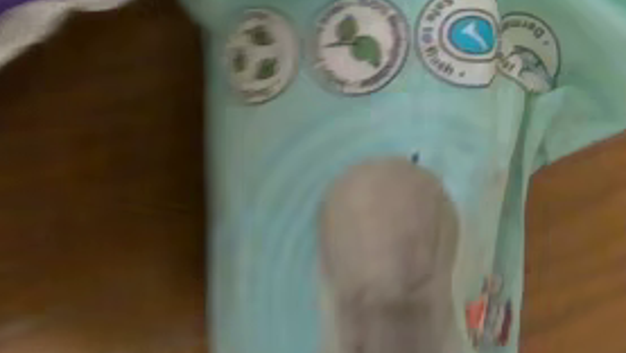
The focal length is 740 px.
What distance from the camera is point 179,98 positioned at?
0.132m

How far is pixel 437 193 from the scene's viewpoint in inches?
4.22

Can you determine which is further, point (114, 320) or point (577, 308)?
point (577, 308)

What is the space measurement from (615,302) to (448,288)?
0.071 meters

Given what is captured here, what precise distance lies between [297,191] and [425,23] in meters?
0.032

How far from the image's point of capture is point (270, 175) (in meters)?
0.111

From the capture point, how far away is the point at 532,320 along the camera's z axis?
0.497ft

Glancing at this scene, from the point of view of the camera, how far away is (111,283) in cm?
12.9

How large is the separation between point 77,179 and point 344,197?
0.049m

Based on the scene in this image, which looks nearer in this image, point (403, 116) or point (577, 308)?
point (403, 116)

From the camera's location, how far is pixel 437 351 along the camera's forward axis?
104 mm

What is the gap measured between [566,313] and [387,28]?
0.257ft

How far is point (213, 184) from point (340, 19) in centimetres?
3.2

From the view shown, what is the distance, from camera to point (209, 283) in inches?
5.25

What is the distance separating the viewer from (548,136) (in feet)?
0.483

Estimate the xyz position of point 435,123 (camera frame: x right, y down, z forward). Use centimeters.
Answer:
(1.8, -0.8, 10.9)

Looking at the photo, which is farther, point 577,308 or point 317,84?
point 577,308

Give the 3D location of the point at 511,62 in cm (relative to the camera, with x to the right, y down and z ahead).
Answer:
(3.4, -2.0, 12.6)

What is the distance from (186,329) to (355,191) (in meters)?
0.045

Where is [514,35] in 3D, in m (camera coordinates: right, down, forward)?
(0.035, -0.025, 0.126)

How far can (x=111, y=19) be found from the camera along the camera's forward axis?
12.8cm
